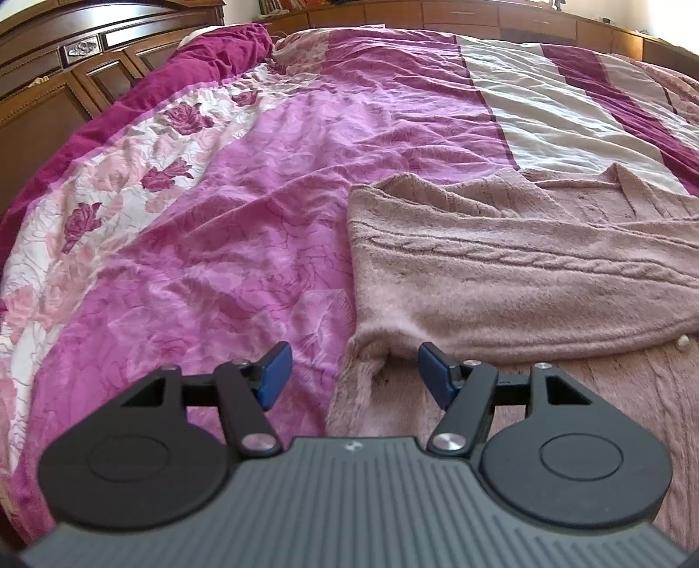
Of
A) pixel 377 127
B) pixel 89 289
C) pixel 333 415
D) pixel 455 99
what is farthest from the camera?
pixel 455 99

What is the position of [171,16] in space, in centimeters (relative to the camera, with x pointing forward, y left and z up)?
(96.2, 85.9, 124.8)

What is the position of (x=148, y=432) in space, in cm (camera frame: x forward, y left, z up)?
(5.7, 4.5, -3.4)

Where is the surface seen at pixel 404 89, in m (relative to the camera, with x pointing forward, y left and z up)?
(0.588, -0.116, 0.406)

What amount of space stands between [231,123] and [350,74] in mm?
351

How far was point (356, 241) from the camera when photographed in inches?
9.52

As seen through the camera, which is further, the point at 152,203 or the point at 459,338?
the point at 152,203

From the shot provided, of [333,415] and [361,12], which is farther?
[361,12]

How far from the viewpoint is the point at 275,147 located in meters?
0.426

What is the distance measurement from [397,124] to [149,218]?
0.377 m

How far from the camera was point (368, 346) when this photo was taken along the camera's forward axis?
17.0 cm

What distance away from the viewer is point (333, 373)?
175mm

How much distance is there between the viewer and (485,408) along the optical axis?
2.82 inches

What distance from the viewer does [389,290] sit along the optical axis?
205mm

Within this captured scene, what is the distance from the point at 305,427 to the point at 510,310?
13.5 centimetres

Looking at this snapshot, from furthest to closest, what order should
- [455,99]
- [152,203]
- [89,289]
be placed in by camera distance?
[455,99] → [152,203] → [89,289]

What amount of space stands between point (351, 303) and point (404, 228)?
8.4cm

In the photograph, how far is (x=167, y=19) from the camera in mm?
946

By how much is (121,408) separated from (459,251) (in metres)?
0.216

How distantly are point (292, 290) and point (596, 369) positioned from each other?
21.1 centimetres

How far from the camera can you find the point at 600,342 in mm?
153

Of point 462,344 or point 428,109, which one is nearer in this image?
point 462,344

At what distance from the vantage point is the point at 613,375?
142mm
